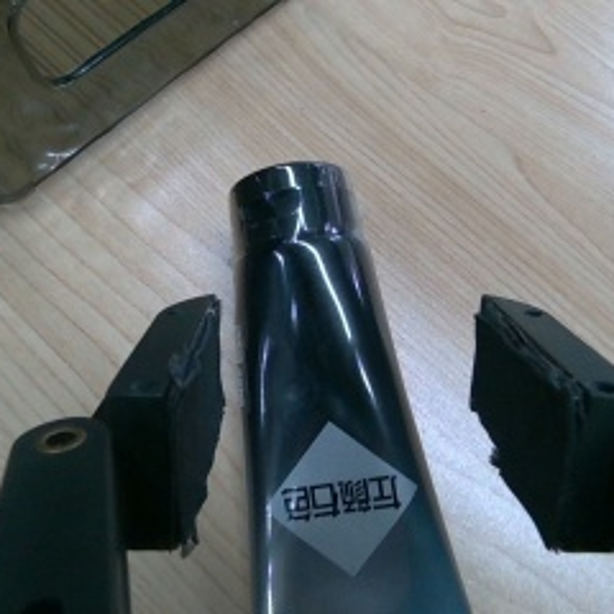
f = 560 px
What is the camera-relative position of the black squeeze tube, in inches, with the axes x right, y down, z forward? 0.5, 2.5, 5.6
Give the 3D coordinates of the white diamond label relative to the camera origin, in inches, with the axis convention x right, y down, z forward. 0.4, 2.0, 5.6
